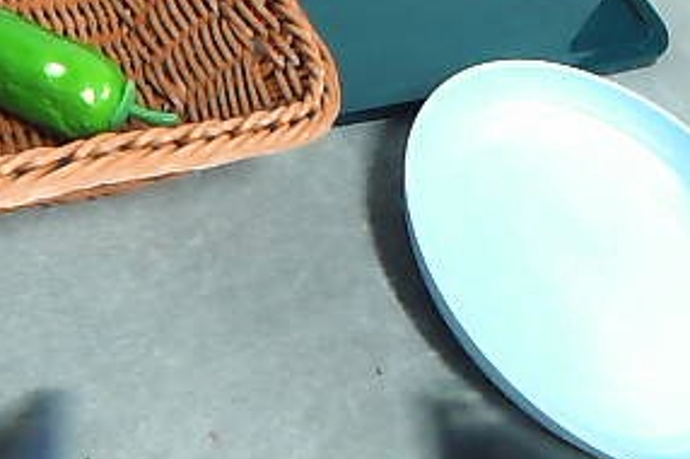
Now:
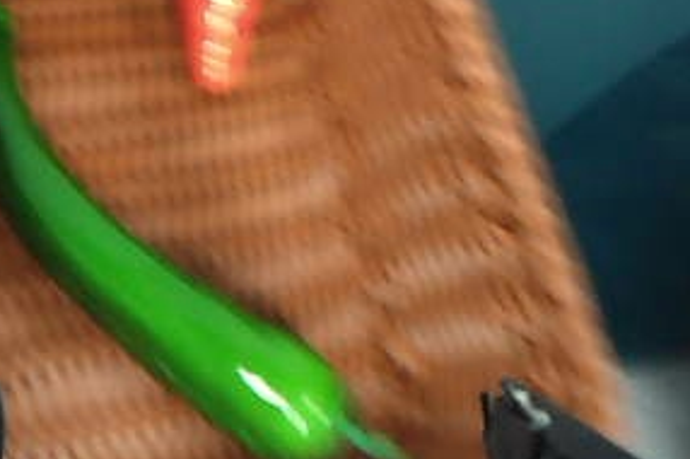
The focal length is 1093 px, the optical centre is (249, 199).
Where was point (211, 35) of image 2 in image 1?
out of view
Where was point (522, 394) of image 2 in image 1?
on the gripper
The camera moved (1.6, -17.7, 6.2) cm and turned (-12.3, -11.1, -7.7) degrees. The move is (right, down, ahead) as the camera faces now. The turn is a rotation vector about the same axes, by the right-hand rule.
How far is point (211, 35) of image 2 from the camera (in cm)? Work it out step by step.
Same point in image 1: out of view, so can't triangulate
Depth by eye ≈ 35.1 cm
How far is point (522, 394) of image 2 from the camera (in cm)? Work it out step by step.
Same point in image 1: it moves with the camera, so can't triangulate
Depth by eye ≈ 12.6 cm
